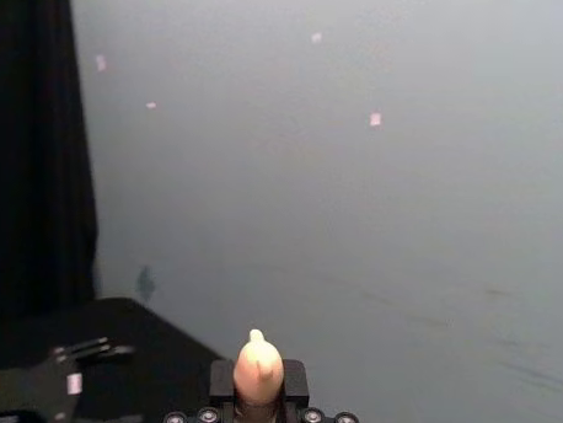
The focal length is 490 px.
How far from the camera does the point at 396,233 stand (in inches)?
18.92

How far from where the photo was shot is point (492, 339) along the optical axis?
42.8 centimetres

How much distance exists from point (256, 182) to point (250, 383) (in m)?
0.48

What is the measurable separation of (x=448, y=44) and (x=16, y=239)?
86.9 centimetres

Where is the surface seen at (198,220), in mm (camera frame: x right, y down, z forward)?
(-125, 14, 718)

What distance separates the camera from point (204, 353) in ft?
2.35

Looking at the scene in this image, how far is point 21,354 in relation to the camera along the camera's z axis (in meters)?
0.68

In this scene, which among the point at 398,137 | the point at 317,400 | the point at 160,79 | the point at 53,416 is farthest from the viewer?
the point at 160,79

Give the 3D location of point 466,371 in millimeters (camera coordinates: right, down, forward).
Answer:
(165, 145, 448)

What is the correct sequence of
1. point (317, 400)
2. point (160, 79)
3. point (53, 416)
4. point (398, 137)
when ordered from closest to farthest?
1. point (53, 416)
2. point (398, 137)
3. point (317, 400)
4. point (160, 79)

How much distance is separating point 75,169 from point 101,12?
30.5cm

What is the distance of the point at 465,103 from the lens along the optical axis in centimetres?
41.8

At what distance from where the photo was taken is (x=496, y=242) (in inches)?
16.33

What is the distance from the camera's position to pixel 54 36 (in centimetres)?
90.5

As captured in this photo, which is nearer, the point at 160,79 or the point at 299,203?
the point at 299,203

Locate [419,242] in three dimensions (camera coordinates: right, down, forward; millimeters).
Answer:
(127, 29, 464)

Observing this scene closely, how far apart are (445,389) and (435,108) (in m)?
0.26

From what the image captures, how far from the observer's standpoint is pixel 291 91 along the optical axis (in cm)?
55.2

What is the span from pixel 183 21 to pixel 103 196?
418mm

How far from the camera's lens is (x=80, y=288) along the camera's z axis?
99.5 cm

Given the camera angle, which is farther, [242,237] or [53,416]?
[242,237]

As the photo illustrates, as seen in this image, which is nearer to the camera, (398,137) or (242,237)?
(398,137)

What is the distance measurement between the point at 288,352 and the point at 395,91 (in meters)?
0.34
